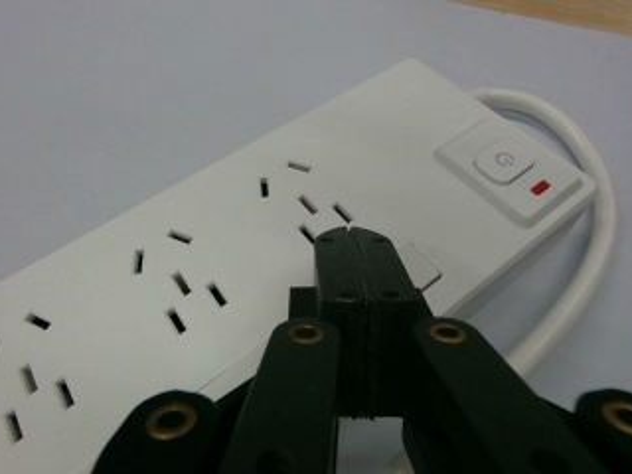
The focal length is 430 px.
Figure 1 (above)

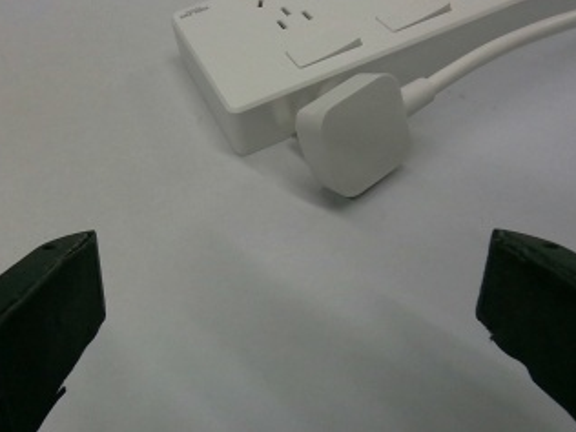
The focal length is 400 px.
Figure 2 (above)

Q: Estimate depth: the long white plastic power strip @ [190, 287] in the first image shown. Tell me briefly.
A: 12.0 cm.
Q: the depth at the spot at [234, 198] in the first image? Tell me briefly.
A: It's about 13.7 cm away.
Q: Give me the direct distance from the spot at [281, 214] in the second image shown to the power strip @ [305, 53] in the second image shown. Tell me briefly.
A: About 6.9 cm.
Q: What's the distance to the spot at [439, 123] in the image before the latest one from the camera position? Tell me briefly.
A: Its depth is about 15.1 cm.
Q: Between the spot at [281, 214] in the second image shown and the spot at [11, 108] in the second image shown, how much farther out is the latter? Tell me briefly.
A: My estimate is 5.0 cm.
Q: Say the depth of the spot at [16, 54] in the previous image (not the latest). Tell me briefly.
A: It's roughly 22.9 cm from the lens.
